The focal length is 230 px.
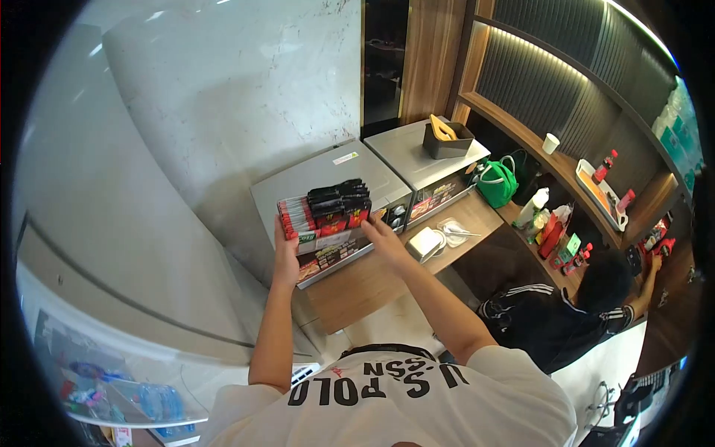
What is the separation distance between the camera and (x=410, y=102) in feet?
3.064

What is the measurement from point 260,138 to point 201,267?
1.571 ft

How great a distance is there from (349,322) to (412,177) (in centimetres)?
58.1

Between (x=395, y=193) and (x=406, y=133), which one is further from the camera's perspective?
(x=406, y=133)

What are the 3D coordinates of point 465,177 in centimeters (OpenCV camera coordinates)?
(46.3, -19.9, 93.4)

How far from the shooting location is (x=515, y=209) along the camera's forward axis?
109.3cm

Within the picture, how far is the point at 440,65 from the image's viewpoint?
2.694ft

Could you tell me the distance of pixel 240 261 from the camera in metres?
1.018

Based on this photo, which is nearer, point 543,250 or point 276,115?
point 276,115

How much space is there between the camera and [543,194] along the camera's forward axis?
0.863m

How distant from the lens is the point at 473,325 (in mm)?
379

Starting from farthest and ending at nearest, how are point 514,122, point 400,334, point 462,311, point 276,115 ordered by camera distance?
point 400,334 > point 514,122 > point 276,115 > point 462,311

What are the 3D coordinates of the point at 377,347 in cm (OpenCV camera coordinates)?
(4.3, 34.9, 56.7)

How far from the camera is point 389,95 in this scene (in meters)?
1.711

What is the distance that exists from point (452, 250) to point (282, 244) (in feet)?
2.481

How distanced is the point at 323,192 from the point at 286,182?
1762 millimetres

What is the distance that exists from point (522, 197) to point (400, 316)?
1.106m

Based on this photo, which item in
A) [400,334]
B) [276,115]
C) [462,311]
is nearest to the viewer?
[462,311]

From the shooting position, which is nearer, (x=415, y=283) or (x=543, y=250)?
(x=415, y=283)

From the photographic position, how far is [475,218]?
102.3 cm

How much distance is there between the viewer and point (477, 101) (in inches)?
36.14

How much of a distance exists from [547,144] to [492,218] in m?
0.491

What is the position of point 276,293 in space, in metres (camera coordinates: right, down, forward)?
(-0.170, 0.143, 0.419)
